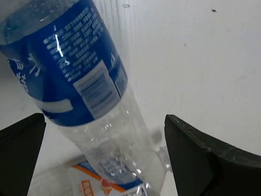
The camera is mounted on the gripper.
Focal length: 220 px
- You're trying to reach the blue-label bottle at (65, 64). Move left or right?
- Should be left.
